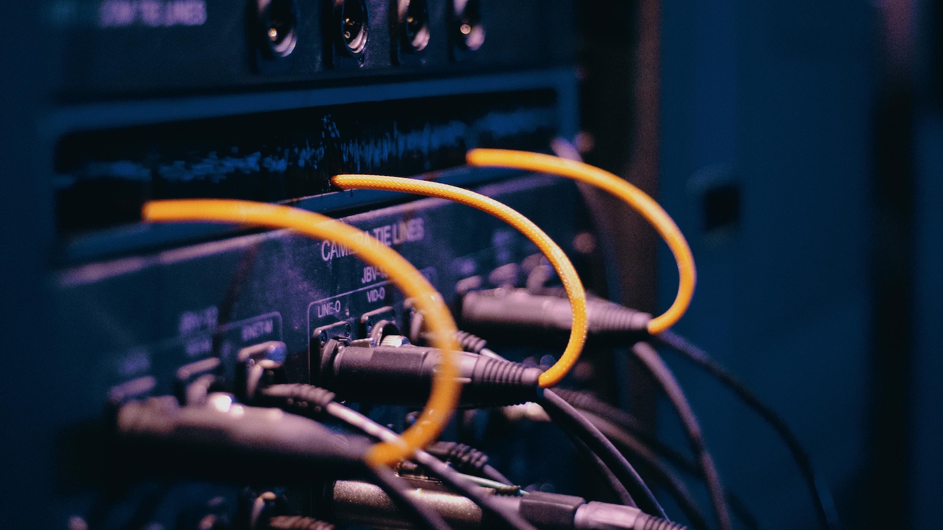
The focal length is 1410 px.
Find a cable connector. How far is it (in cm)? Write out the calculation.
Pixel: (230, 440)
Edge pixels: (115, 428), (364, 453)
Apparent size = sqrt((364 - 115)**2 + (453 - 428)**2) = 250 px
True size ~ 7.0 cm
Distance = focal length * true size / apparent size = 1410 * 7.0 / 250 = 39.5 cm
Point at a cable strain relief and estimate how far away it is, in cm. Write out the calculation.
Pixel: (297, 398)
Edge pixels: (259, 395), (332, 401)
Apparent size = sqrt((332 - 259)**2 + (401 - 395)**2) = 73 px
True size ~ 2.3 cm
Distance = focal length * true size / apparent size = 1410 * 2.3 / 73 = 44.4 cm
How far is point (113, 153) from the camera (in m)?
0.403
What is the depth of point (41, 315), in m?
0.380
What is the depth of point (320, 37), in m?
0.478
